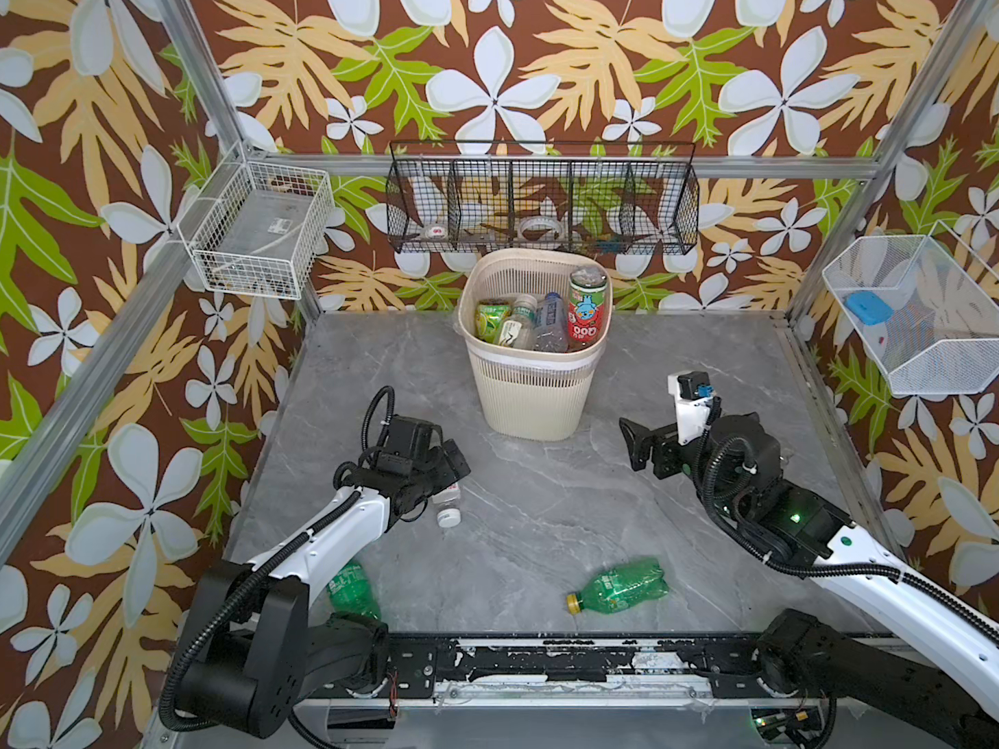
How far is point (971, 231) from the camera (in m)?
0.759
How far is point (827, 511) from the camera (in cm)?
53.7
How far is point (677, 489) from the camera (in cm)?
94.4
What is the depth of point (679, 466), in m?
0.655
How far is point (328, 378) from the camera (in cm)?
111.5
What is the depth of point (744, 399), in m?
1.091
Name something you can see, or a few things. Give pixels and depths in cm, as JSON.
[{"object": "clear blue cap water bottle", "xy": [550, 331], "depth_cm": 84.7}, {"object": "blue object in basket", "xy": [867, 306], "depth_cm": 87.4}, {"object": "white mesh basket", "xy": [930, 318], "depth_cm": 83.4}, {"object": "white wire basket", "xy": [257, 227], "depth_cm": 87.0}]
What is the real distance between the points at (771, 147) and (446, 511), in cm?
89.2
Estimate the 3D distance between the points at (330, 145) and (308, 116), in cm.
5.8
